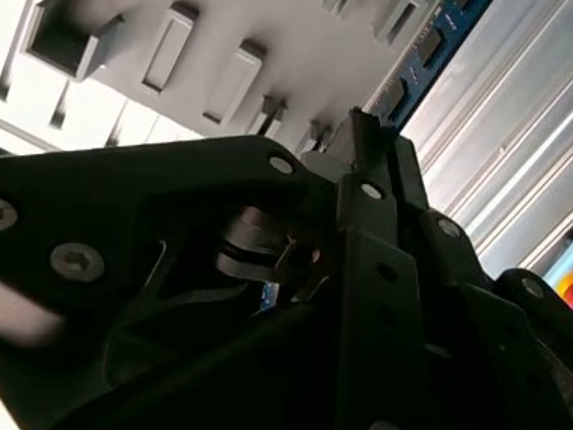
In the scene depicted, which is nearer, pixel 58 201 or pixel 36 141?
pixel 58 201

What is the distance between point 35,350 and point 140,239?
2.2 centimetres

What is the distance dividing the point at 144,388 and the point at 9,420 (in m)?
0.015

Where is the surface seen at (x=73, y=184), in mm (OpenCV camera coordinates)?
(-31, -4, 89)

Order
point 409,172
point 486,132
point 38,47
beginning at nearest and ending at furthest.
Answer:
point 409,172 → point 38,47 → point 486,132

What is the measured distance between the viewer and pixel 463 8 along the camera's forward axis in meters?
0.157

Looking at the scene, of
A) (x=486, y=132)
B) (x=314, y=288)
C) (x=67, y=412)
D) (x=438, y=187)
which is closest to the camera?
(x=67, y=412)

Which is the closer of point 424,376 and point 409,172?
point 424,376

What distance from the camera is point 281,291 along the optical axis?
0.113 meters

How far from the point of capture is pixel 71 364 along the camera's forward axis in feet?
0.250

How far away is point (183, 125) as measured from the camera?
0.417 meters

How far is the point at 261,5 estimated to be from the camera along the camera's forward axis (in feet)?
1.199

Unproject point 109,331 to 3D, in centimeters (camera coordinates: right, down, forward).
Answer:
(-2.2, 1.4, 7.6)

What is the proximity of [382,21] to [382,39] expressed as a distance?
0.011 meters

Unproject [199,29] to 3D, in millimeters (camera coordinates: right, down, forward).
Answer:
(-54, -117, 377)

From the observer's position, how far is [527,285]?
121 mm

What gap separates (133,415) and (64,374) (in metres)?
0.016

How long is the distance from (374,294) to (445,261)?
0.031m

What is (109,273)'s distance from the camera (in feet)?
0.255

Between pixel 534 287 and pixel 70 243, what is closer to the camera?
pixel 70 243

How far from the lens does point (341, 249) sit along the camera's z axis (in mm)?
101

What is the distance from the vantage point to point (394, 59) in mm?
378

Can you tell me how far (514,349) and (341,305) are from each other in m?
0.028
